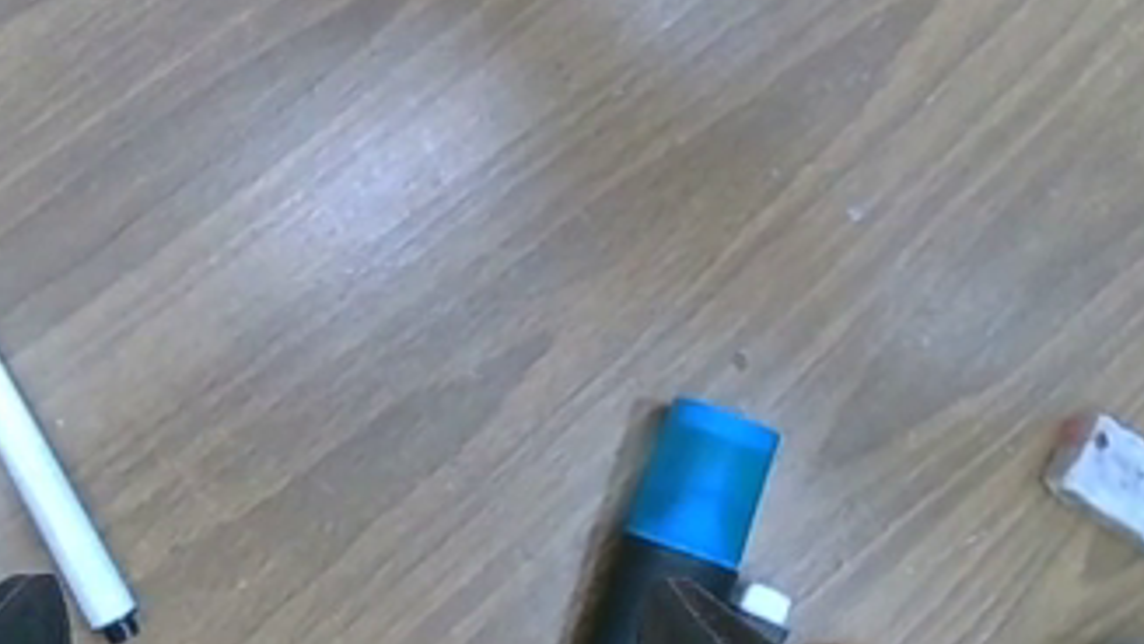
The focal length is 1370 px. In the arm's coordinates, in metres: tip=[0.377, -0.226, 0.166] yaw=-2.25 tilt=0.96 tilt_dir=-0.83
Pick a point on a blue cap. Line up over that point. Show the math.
Blue cap: pixel (704, 474)
Going straight down, the gripper lands at: (237, 575)
Offset right in the image ≈ 0.099 m
Offset up in the image ≈ 0.021 m
Image right, in the arm's axes = (cos(yaw), sin(yaw)) = (cos(-2.25), sin(-2.25)) = (-0.628, -0.778)
Image up, in the arm's axes = (-sin(yaw), cos(yaw)) = (0.778, -0.628)
Move = offset right · image right + offset up · image up = 0.099 · (-0.628, -0.778) + 0.021 · (0.778, -0.628) = (-0.046, -0.090) m
Target = tip + move = (0.377, -0.226) + (-0.046, -0.090) = (0.331, -0.316) m
Distance to move = √((-0.046)² + (-0.090)²) = 0.101 m
Lined up before the move (within 0.02 m)? 0.101 ≥ 0.02, so no
